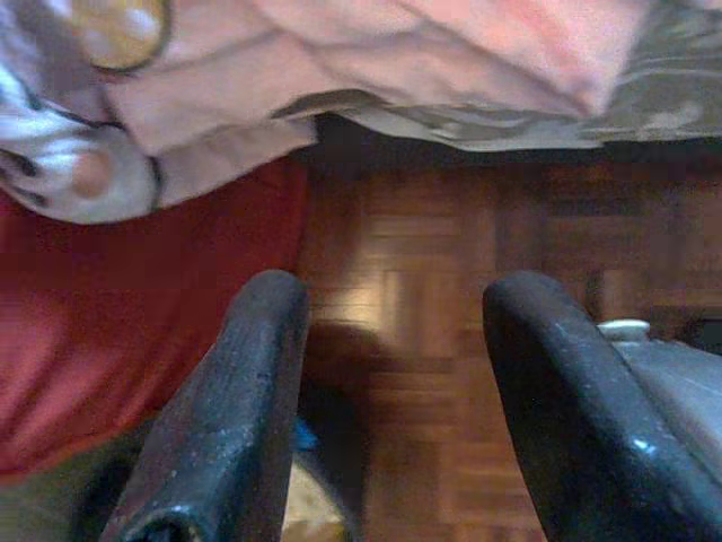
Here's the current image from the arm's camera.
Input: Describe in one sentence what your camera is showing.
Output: Two dark gripper fingers reach out over a parquet floor, with pink and patterned fabric along the top and a red item on the left.
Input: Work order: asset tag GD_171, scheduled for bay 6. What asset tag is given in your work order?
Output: The asset tag is GD_171.
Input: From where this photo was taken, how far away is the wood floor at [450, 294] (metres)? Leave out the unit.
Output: 0.675
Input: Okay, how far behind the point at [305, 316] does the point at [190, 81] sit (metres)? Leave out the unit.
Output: 0.170
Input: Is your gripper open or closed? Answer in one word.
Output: Open
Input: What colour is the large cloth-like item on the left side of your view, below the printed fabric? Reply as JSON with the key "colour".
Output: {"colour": "red"}
